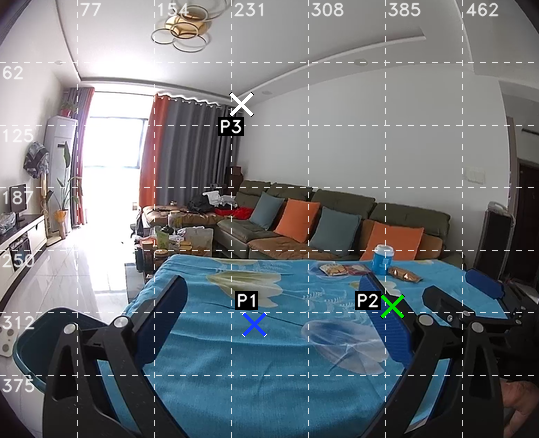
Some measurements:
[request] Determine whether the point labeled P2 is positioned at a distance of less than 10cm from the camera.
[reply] Yes.
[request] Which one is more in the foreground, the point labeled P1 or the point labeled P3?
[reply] point labeled P1
